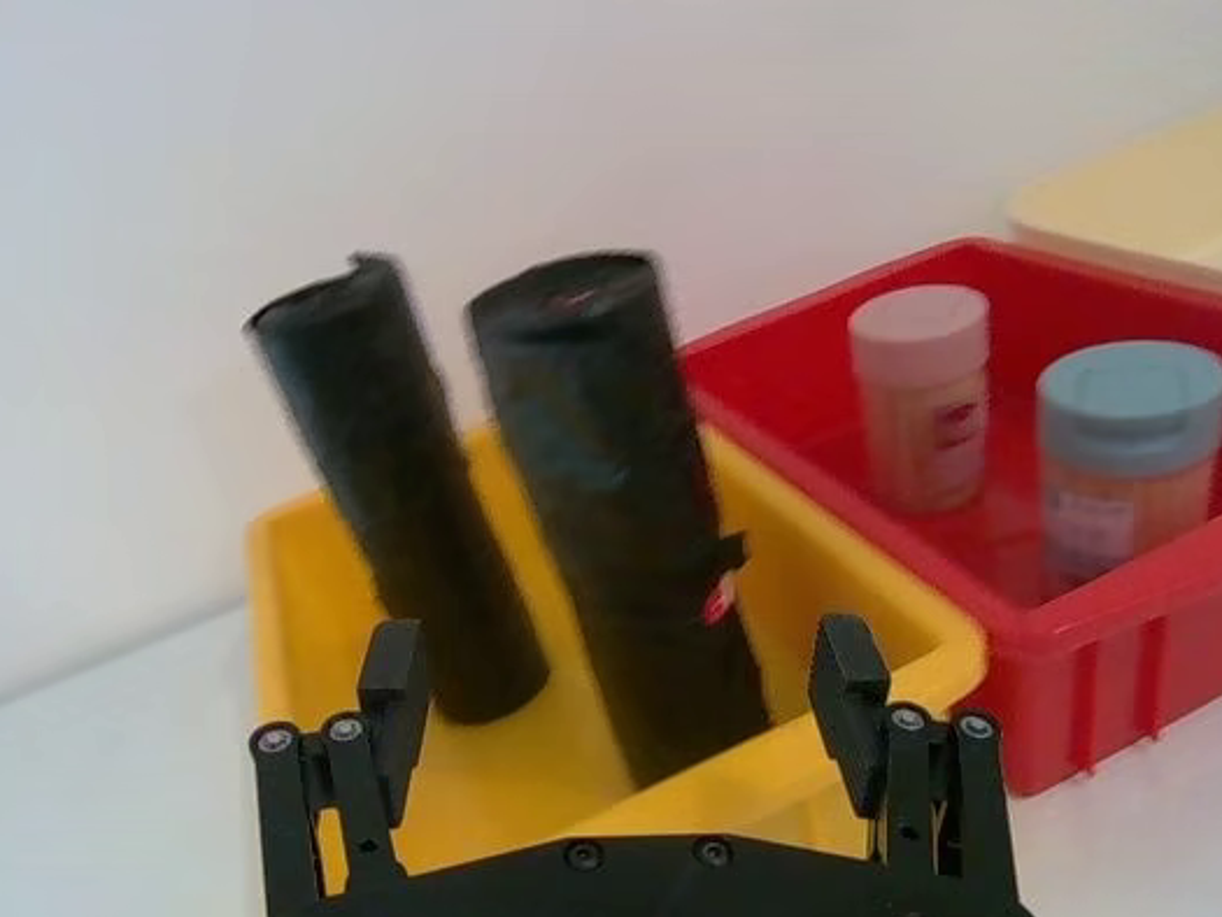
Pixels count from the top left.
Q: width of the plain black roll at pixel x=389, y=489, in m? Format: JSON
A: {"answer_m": 0.042}
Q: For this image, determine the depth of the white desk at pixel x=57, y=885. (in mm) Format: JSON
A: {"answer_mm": 321}
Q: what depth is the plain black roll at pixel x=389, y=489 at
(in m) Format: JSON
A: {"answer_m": 0.276}
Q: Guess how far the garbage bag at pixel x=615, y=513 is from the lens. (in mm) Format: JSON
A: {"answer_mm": 216}
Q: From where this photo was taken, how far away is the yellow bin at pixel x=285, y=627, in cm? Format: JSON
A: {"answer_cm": 32.0}
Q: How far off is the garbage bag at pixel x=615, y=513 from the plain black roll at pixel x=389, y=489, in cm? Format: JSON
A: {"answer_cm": 9.1}
